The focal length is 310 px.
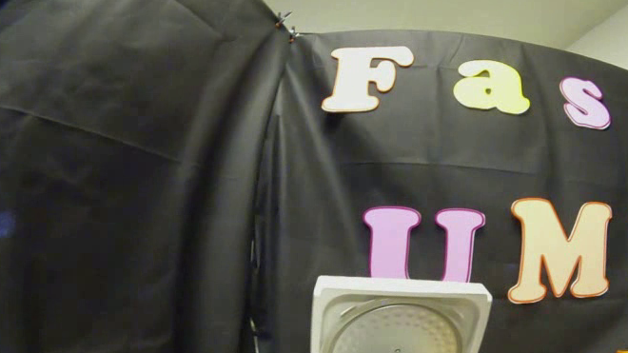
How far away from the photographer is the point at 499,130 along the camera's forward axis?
0.73 meters

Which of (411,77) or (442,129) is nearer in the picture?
(442,129)

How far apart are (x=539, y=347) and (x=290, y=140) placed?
3.118 feet

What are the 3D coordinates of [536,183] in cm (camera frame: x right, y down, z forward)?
(56.8, -1.0, 63.8)

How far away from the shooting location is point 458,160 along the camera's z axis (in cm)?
74.6

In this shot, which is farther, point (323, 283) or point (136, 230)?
point (136, 230)

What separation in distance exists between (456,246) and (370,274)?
9.54 inches

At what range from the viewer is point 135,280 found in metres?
0.42

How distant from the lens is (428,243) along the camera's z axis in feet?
2.33

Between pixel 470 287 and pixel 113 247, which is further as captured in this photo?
pixel 113 247

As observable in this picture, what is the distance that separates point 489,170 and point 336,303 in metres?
0.60

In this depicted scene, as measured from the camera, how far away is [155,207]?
494mm

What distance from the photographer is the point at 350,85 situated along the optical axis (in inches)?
38.14

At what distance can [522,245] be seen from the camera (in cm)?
59.6

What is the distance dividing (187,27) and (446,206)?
78.4 cm

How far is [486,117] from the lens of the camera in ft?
2.48

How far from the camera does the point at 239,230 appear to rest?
2.373ft

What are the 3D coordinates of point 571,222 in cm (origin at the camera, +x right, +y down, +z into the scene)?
(65.2, 9.4, 56.6)

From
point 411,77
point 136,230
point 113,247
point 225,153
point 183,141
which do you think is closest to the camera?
point 113,247

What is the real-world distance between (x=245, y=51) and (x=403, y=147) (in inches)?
21.67

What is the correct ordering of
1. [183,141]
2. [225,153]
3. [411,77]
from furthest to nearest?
[411,77] > [225,153] > [183,141]

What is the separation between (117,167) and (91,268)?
17.7 centimetres

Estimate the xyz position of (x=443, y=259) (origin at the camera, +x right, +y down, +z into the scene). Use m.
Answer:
(0.325, 0.227, 0.683)
